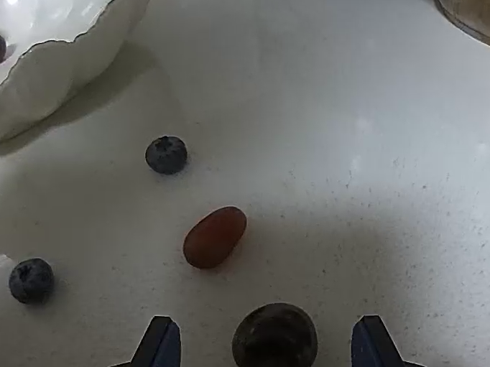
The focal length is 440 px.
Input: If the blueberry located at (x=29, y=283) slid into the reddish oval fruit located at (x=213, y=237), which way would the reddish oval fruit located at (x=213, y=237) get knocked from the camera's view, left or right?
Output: right
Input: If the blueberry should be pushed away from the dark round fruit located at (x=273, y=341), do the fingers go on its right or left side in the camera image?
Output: right
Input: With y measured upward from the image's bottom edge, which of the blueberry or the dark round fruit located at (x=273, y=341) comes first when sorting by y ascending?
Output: the dark round fruit
